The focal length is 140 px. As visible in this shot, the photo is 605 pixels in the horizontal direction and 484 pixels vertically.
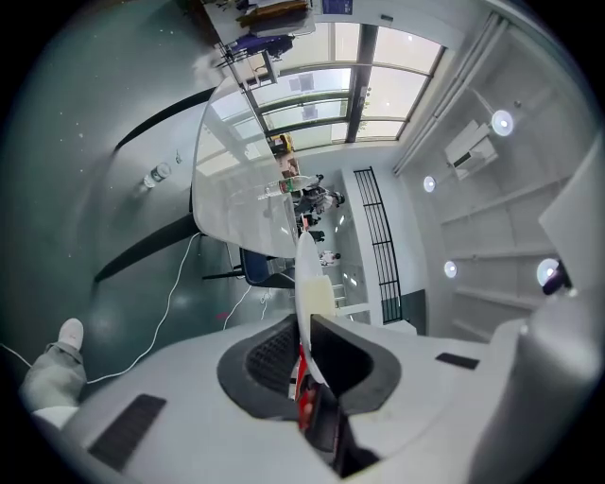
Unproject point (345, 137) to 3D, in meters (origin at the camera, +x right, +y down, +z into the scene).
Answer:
(1.298, -3.357, 3.900)

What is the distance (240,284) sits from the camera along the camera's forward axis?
144.5 cm

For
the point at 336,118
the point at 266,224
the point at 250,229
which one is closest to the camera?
the point at 250,229

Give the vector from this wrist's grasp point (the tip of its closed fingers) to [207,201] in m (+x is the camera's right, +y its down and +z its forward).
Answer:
(-0.196, -0.130, 0.129)

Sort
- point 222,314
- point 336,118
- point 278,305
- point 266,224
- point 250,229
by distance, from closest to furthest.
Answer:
point 250,229 < point 266,224 < point 222,314 < point 278,305 < point 336,118

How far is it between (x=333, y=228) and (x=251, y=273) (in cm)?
654.9

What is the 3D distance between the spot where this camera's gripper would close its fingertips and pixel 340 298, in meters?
7.821

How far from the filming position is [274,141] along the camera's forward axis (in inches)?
139.52

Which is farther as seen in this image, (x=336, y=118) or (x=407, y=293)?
(x=407, y=293)

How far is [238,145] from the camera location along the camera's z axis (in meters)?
0.396

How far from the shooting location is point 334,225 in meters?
7.168

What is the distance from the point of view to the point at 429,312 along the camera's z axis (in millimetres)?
4128

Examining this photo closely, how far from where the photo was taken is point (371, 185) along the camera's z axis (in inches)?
197.08

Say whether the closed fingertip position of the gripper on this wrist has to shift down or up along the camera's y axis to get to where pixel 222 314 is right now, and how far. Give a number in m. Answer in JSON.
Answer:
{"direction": "down", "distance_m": 0.579}

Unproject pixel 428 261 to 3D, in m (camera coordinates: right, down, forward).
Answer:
(4.611, 0.738, 4.323)

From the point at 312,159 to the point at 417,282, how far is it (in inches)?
229.38

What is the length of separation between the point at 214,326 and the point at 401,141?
6407mm

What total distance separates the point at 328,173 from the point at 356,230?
2480 millimetres

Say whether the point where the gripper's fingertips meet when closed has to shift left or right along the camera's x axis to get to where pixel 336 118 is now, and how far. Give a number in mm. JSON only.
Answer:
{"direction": "right", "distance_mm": 846}

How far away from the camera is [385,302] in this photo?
14.967 feet

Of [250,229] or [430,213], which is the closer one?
[250,229]

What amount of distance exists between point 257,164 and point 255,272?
2.362ft

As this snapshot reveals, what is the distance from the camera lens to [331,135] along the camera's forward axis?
3811 mm

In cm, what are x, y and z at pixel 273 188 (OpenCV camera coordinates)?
(-13.9, -23.6, 60.2)

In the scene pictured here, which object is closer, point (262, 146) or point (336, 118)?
point (262, 146)

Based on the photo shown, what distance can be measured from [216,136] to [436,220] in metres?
6.067

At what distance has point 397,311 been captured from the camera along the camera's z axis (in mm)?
4456
